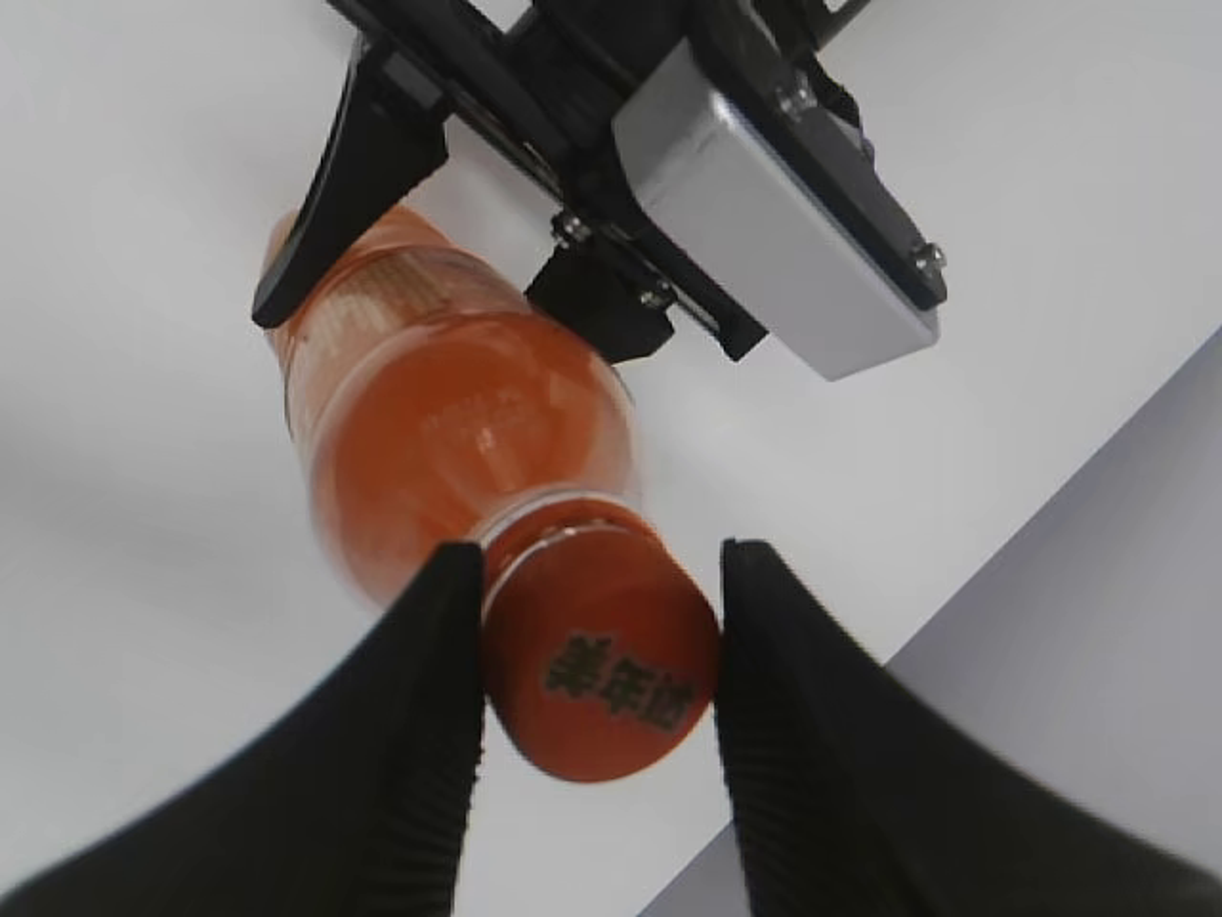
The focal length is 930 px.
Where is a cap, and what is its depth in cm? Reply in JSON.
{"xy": [600, 639], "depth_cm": 10.8}
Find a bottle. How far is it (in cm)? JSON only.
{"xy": [455, 419], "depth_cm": 15.7}
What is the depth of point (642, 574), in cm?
11.2
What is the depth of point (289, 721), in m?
0.081
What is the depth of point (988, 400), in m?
0.472
